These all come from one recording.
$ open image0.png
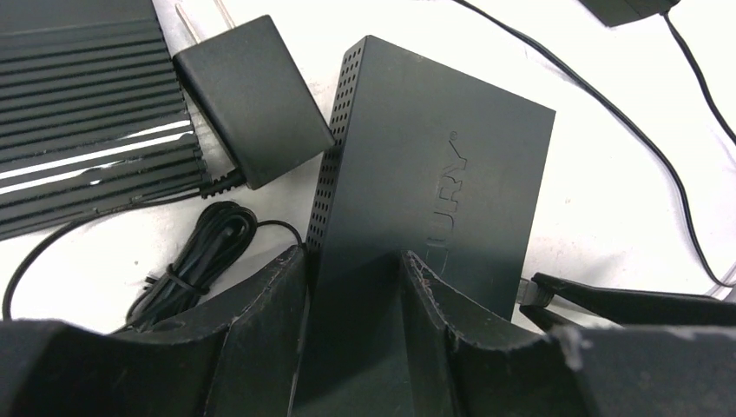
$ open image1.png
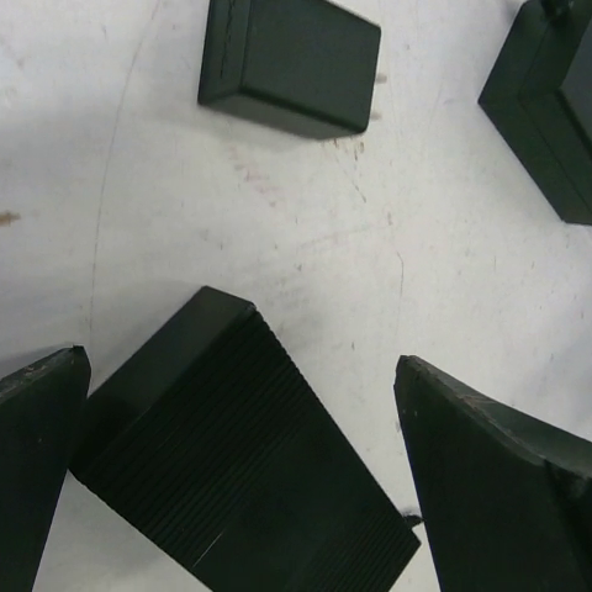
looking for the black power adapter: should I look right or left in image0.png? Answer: Left.
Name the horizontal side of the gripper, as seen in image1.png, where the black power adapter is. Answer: Right.
